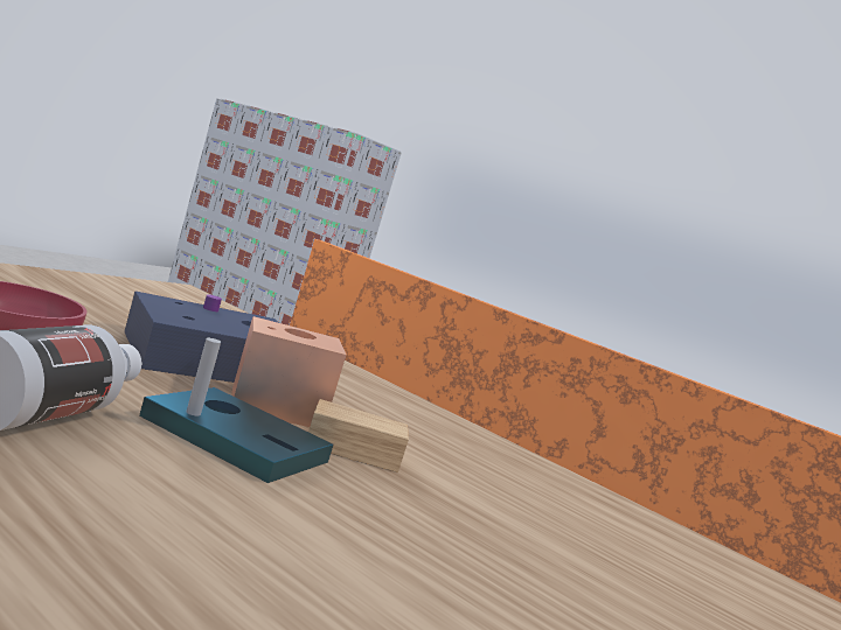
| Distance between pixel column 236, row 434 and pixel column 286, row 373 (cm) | 11.3 |
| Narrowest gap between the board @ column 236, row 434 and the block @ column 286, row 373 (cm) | 1.0 |
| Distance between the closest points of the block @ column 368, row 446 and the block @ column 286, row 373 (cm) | 1.0 |
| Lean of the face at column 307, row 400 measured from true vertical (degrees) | 0 |
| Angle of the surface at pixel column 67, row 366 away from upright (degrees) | 31 |
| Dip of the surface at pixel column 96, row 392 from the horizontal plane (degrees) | 81 |
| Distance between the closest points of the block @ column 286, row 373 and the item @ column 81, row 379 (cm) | 9.1 |
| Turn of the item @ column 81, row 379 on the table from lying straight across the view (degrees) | 71 |
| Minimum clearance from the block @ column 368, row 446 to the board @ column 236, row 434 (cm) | 0.8 |
